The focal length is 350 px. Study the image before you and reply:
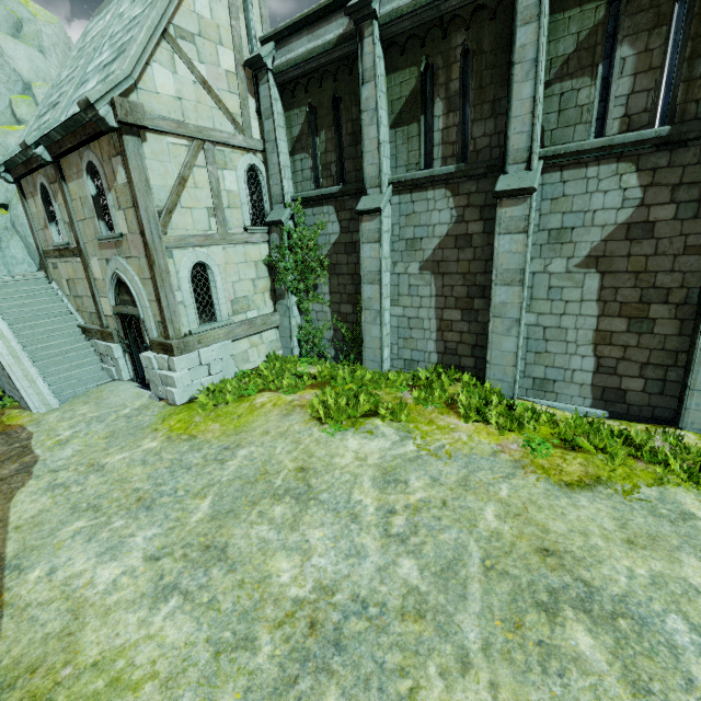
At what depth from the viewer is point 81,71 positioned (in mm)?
10758

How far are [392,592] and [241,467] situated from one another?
13.1ft

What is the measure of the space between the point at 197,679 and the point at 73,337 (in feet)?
42.3

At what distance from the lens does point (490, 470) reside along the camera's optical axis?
5.97 meters

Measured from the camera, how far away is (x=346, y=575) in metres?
4.64

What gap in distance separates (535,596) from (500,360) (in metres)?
5.52

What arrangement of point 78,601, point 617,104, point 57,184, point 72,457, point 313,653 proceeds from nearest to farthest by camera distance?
point 313,653, point 78,601, point 617,104, point 72,457, point 57,184

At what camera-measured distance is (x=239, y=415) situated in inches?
357

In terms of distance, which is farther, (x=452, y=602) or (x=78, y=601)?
(x=78, y=601)

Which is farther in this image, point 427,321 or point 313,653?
point 427,321

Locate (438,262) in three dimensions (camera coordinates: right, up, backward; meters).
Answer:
(2.38, 2.38, -9.47)

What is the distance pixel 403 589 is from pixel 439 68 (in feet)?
34.8

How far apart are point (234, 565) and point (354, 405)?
13.2 feet

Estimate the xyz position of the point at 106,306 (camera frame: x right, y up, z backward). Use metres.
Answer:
(-8.13, 1.48, -11.70)

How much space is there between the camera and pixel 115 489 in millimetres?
6805

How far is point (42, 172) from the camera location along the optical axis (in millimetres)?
11523

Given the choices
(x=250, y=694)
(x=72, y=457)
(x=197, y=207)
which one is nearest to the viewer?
(x=250, y=694)

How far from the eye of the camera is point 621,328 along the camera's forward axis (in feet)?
24.6

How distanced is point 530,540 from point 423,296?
21.9ft

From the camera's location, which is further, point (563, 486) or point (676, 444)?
point (676, 444)

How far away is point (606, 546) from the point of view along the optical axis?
14.5ft

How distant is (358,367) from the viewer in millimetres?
10438

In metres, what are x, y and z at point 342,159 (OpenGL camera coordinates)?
(-0.25, 5.84, -10.70)
